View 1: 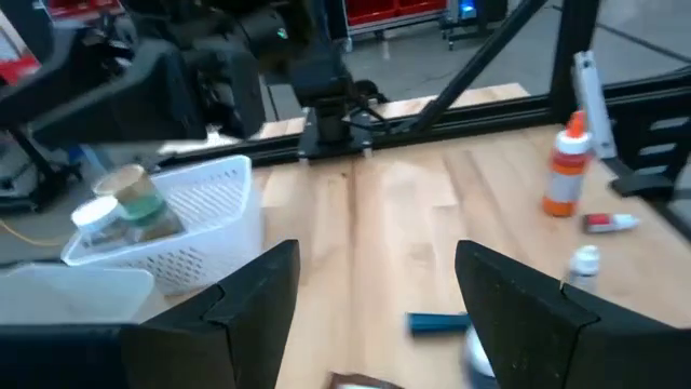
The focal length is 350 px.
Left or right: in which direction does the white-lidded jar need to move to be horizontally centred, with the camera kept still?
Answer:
Right.
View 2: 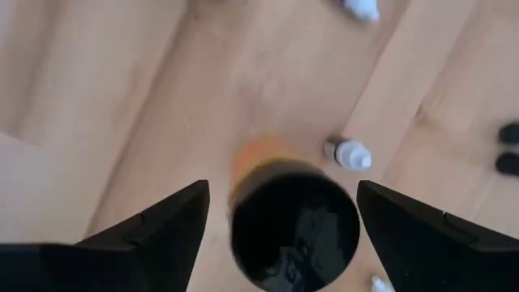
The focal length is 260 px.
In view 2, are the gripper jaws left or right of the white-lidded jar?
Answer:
Left.
